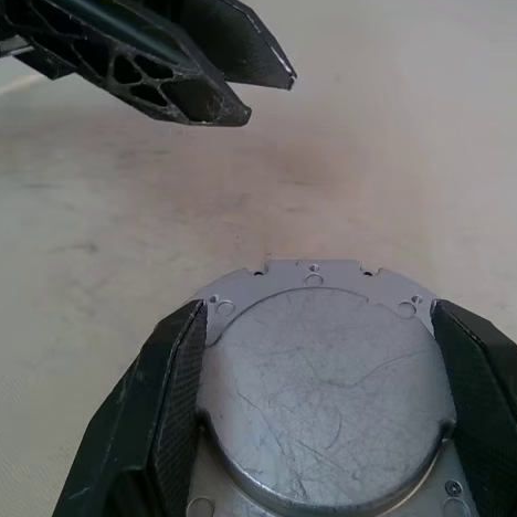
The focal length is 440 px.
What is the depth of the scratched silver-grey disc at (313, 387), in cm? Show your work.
Real size ~ 5.2 cm
Endpoints: (200, 387), (447, 387)
Size in pixels = 447 - 200 = 247 px
Distance = focal length * real size / size in pixels = 440 * 5.2 / 247 = 9.3 cm
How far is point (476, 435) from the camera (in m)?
0.078
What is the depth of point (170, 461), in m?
0.070
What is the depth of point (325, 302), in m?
0.107
